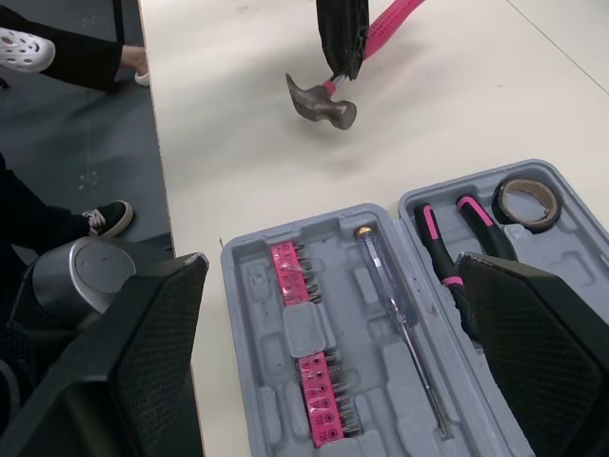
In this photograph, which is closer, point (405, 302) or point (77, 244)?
point (405, 302)

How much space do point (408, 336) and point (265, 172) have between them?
16.7 cm

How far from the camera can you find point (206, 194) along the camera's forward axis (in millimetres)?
303

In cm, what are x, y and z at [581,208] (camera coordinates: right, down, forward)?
(18.5, -1.5, 24.7)

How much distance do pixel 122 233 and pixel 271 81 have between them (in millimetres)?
1063

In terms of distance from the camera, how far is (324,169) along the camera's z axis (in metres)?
0.301

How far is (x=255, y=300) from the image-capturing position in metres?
0.248

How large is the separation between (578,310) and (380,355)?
16.6 centimetres

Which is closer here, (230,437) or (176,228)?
(230,437)

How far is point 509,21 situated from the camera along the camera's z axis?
0.381 meters

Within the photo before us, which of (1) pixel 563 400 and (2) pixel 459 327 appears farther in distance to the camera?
(2) pixel 459 327

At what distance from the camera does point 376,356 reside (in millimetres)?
220

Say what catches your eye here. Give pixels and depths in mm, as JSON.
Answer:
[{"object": "screwdriver", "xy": [400, 306], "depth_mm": 232}]

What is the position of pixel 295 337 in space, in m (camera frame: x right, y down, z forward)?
(-0.006, 0.064, 0.224)

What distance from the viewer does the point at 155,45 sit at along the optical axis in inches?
16.31

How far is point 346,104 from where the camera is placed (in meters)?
0.269

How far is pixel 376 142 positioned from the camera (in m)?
0.310

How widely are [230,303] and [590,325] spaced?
206 mm
